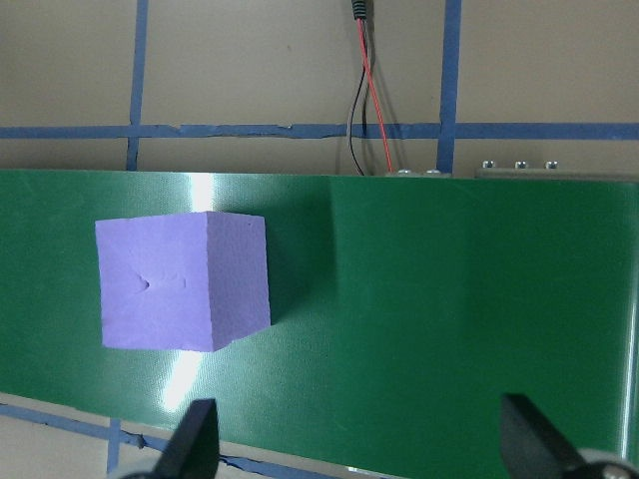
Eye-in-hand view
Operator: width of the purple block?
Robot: Approximately 8.0 cm.
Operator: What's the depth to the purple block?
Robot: Approximately 20.1 cm.
